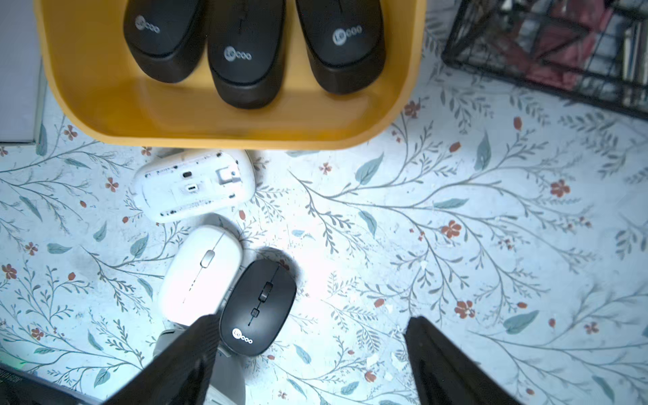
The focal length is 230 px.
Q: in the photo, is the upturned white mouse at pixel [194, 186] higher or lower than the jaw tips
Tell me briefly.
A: In the photo, the upturned white mouse at pixel [194, 186] appears higher than the jaw tips.
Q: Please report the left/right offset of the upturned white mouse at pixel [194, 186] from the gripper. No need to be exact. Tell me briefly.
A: I'd say 11 cm to the left.
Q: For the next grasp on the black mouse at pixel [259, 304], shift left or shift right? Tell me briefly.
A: Easy: left.
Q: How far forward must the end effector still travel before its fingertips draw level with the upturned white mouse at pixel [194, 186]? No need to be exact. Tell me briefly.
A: 12 cm along the approach axis.
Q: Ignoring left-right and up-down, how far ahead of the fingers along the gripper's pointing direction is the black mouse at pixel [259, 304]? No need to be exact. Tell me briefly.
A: 9 cm in the pointing direction.
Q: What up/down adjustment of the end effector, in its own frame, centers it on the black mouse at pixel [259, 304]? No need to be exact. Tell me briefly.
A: Move the gripper 9 cm down.
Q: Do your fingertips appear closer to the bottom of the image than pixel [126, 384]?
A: No.
